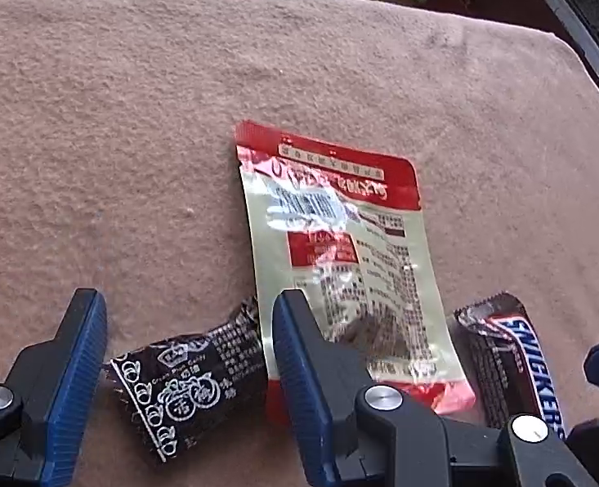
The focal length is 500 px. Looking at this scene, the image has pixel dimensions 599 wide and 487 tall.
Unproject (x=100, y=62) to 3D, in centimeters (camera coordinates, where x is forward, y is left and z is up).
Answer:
(15.1, 6.6, 6.0)

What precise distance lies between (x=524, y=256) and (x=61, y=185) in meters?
0.20

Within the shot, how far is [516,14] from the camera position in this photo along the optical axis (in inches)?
27.51

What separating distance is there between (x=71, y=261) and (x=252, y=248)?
0.05 meters

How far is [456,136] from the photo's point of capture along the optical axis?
0.761 ft

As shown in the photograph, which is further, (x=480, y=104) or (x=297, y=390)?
(x=480, y=104)

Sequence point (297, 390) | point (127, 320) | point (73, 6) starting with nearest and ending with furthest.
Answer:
point (297, 390), point (127, 320), point (73, 6)

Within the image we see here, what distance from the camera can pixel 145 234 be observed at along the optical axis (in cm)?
13.5

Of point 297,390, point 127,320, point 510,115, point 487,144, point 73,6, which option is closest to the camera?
point 297,390

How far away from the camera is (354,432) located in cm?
8.0

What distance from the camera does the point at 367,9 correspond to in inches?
9.72

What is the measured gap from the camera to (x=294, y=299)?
0.12 meters

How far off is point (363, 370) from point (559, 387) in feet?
0.51

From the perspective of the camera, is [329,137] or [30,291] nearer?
[30,291]

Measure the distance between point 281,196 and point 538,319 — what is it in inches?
5.43

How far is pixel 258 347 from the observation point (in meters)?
0.13

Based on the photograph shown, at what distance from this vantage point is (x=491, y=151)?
0.799 feet

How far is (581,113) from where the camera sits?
0.34 meters

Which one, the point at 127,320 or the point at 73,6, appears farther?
the point at 73,6

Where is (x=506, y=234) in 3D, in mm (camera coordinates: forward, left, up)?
(221, -97, 1)

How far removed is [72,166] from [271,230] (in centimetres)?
6.0

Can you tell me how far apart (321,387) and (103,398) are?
0.189 ft

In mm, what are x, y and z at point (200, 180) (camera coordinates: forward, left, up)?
(151, 30, 19)
